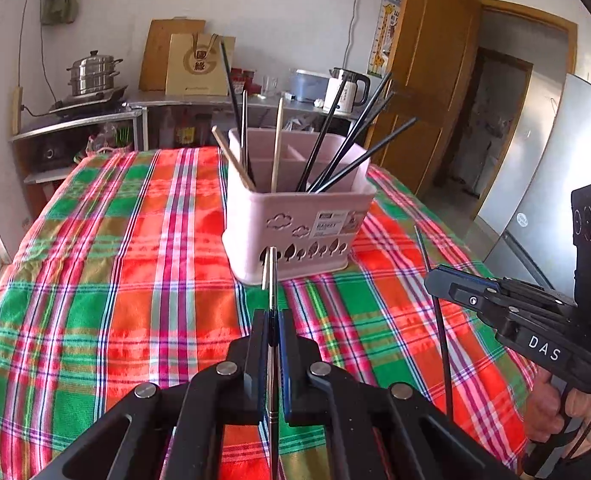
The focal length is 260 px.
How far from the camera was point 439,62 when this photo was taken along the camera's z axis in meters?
1.150

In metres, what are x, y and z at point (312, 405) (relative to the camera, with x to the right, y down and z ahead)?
(0.006, 0.048, 0.066)

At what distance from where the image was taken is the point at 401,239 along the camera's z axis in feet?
1.356

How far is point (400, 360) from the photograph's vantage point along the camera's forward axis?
23.8 cm

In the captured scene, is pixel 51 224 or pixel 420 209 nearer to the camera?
pixel 51 224

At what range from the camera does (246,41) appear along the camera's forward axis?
3.828 feet

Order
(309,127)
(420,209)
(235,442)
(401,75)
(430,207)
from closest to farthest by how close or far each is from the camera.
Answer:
(235,442) < (420,209) < (401,75) < (309,127) < (430,207)

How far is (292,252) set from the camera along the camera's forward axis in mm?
281

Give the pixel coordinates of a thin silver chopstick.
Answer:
(271, 282)

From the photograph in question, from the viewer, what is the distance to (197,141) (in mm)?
1349

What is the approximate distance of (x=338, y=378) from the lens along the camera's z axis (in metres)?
0.073

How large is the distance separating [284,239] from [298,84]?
132.7cm

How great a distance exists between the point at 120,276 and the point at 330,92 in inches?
49.04

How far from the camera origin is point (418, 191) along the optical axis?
1.851 meters

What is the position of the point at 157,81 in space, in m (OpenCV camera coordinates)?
(-0.725, -0.875, 1.095)

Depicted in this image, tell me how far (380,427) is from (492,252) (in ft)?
3.894

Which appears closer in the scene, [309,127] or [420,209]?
[420,209]

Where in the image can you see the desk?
[107,273]

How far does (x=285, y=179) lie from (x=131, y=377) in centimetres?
23.7
